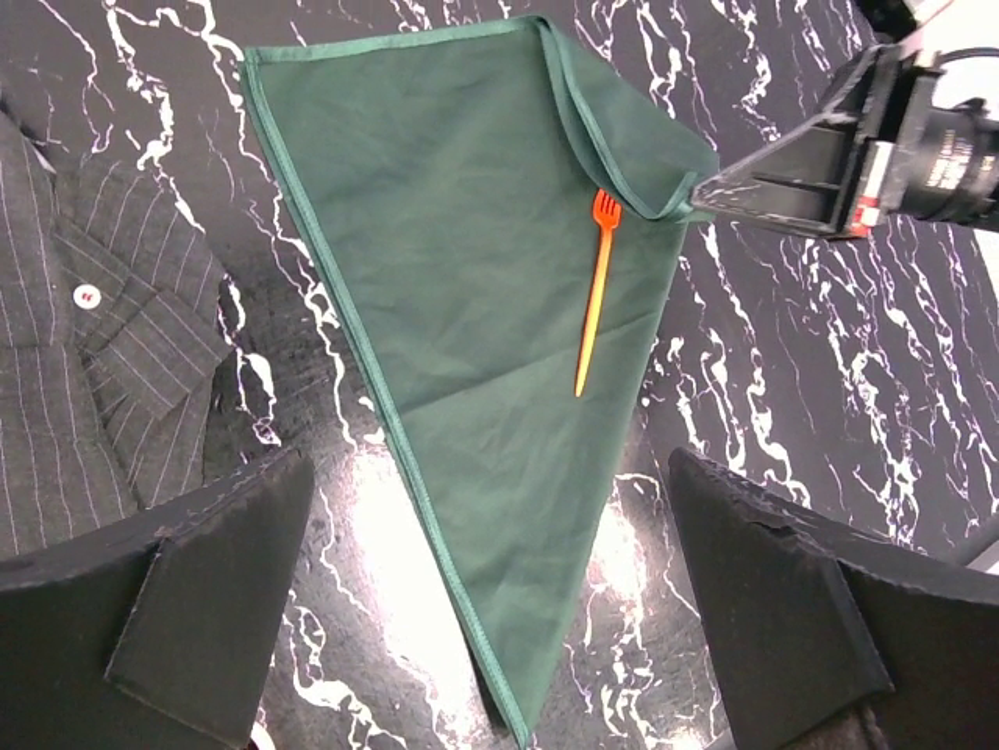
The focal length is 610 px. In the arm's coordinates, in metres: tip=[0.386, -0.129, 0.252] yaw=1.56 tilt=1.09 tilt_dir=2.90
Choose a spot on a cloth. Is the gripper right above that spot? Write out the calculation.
Cloth: at (442, 160)
Where the gripper would land: (334, 473)
Gap right in the image ≈ 0.059 m
Gap up in the image ≈ 0.214 m
Image right, in the arm's axes = (cos(yaw), sin(yaw)) = (cos(1.56), sin(1.56)) = (0.011, 1.000)
Image up, in the arm's axes = (-sin(yaw), cos(yaw)) = (-1.000, 0.011)
Move = gap right * image right + gap up * image up = 0.059 * (0.011, 1.000) + 0.214 * (-1.000, 0.011) = (-0.213, 0.061) m
Target = tip + move = (0.386, -0.129) + (-0.213, 0.061) = (0.173, -0.068) m
Distance to move = sqrt((-0.213)^2 + 0.061^2) = 0.222 m
Lined up (within 0.02 m)? 0.222 >= 0.02, so no
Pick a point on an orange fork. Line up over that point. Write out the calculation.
Orange fork: at (604, 207)
Where the gripper would land: (334, 473)
Gap right in the image ≈ 0.187 m
Gap up in the image ≈ 0.203 m
Image right, in the arm's axes = (cos(yaw), sin(yaw)) = (cos(1.56), sin(1.56)) = (0.011, 1.000)
Image up, in the arm's axes = (-sin(yaw), cos(yaw)) = (-1.000, 0.011)
Move = gap right * image right + gap up * image up = 0.187 * (0.011, 1.000) + 0.203 * (-1.000, 0.011) = (-0.201, 0.189) m
Target = tip + move = (0.386, -0.129) + (-0.201, 0.189) = (0.185, 0.060) m
Distance to move = sqrt((-0.201)^2 + 0.189^2) = 0.276 m
Lined up before the move (within 0.02 m)? 0.276 >= 0.02, so no
